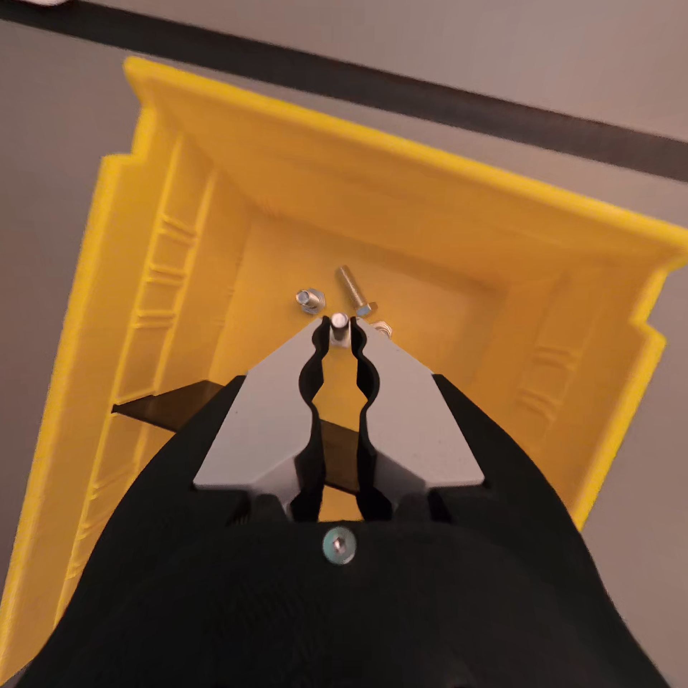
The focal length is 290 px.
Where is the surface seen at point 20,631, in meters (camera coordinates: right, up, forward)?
(-0.154, -0.137, 0.137)

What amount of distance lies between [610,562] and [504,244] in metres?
0.259

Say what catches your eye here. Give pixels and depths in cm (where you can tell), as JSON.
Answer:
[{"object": "loose bolt", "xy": [352, 288], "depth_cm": 19.6}, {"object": "ribbed yellow bin", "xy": [178, 260], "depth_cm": 15.4}, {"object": "nut", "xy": [383, 329]}, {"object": "threaded steel bolt", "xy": [339, 329], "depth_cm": 14.5}]

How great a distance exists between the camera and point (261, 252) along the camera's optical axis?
0.207m

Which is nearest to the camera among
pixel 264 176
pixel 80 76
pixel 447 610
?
pixel 447 610

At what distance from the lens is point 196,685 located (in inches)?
1.44

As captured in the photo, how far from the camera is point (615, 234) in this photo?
103 millimetres

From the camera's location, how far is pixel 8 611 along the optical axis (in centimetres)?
12.9

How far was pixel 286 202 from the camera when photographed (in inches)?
6.93

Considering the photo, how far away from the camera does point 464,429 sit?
2.97 inches

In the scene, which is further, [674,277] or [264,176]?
[674,277]

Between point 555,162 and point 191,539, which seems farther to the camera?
point 555,162

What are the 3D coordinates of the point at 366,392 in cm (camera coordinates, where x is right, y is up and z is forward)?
(0.8, -1.8, 10.6)

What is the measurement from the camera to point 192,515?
0.190 feet

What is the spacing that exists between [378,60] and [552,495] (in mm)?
258

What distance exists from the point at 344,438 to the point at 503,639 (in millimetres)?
157

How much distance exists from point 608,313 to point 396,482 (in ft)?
0.375

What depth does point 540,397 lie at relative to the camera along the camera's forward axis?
0.442 ft
